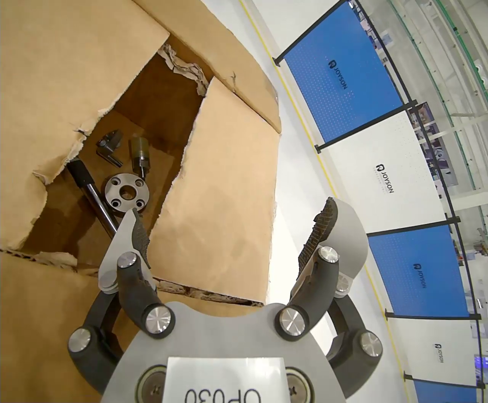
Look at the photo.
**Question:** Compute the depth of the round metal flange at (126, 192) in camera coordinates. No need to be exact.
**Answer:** 26 centimeters

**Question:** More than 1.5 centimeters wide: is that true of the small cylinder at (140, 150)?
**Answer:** Yep

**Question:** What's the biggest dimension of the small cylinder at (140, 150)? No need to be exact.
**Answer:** 7 centimeters

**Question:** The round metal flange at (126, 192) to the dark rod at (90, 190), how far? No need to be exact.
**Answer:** 5 centimeters

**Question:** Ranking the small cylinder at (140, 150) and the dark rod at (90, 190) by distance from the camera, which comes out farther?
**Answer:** The small cylinder

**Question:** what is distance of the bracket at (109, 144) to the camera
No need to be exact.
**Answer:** 25 centimeters

